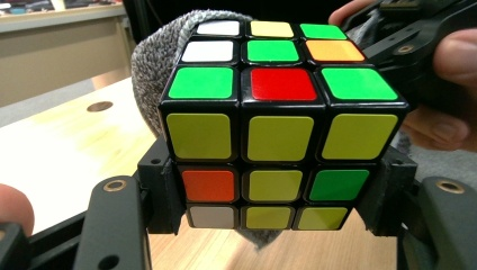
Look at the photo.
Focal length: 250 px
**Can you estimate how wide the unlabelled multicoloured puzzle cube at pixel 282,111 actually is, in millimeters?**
63 mm

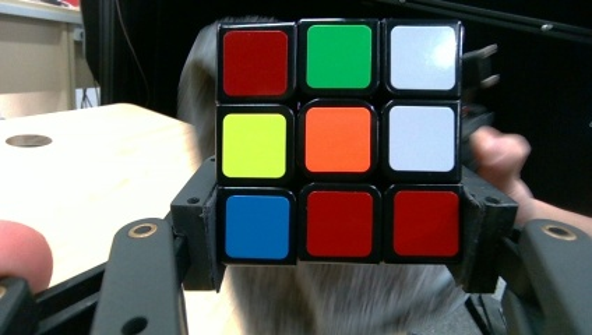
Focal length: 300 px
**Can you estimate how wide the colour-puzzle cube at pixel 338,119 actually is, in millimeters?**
63 mm

